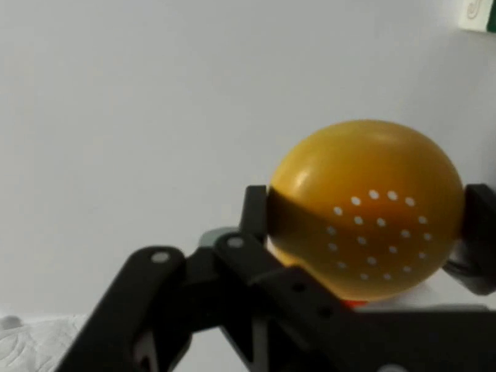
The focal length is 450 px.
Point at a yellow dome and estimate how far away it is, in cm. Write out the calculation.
Position in the image: (367, 198)
Edge pixels: (285, 157), (447, 256)
Apparent span = √((447 - 285)² + (256 - 157)²) = 190 px
Physical span ≈ 6.7 cm
Depth = focal length × physical span / apparent span = 450 × 6.7 / 190 = 15.9 cm
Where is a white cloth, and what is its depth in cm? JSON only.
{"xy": [5, 345], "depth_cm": 28.3}
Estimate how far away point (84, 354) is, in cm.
8.3
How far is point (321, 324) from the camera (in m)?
0.083
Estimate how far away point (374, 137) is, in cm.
15.5
